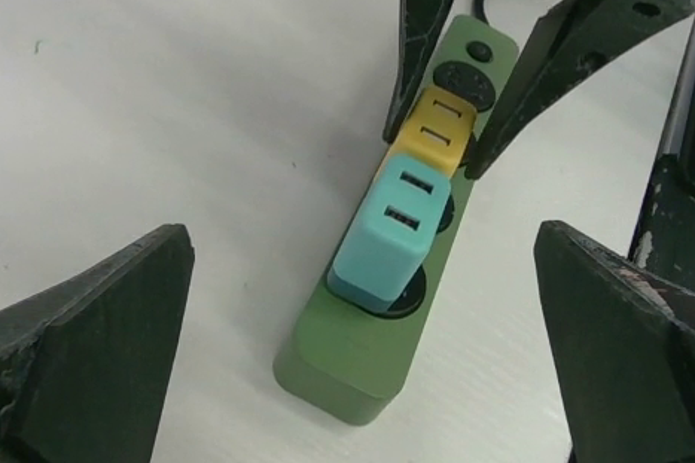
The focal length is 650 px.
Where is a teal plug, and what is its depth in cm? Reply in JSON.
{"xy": [386, 243], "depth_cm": 21.2}
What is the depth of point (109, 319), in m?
0.102
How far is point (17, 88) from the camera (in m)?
0.292
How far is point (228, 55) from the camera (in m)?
0.349
